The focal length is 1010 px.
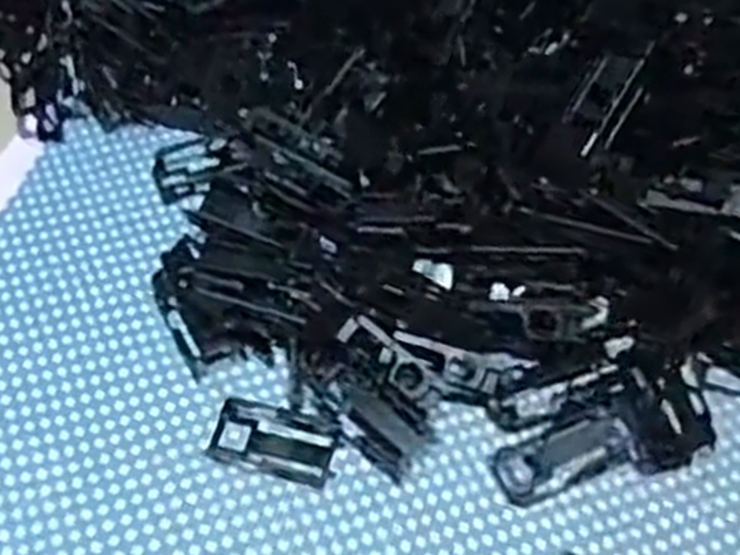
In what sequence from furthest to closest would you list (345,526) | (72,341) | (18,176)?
(18,176) > (72,341) > (345,526)

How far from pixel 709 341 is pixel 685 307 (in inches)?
0.52

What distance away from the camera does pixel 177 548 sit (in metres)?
0.297

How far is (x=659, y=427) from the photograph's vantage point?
12.31 inches

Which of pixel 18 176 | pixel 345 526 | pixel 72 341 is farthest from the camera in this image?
pixel 18 176

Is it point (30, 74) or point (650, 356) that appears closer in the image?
point (650, 356)

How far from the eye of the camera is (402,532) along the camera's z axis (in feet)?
0.981

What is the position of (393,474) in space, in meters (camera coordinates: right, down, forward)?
(0.007, 0.060, 0.308)

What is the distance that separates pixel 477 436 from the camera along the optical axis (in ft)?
1.031

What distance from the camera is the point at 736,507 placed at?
0.303 metres

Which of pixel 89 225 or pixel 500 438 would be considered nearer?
pixel 500 438

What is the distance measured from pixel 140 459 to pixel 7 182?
0.125 metres

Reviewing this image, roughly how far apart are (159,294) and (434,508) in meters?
0.117

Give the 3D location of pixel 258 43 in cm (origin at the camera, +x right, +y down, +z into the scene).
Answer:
(-4.1, -8.6, 37.0)

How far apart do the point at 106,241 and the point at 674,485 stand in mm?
208

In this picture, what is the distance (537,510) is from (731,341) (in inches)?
3.28

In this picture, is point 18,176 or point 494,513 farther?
point 18,176

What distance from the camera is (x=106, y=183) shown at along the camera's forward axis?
375mm

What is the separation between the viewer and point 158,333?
0.337 meters

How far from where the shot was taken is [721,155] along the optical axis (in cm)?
32.6

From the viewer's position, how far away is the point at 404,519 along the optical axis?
0.301 metres

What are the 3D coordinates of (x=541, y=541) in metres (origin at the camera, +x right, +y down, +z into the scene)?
(0.051, 0.078, 0.297)

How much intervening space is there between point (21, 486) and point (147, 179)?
123 millimetres
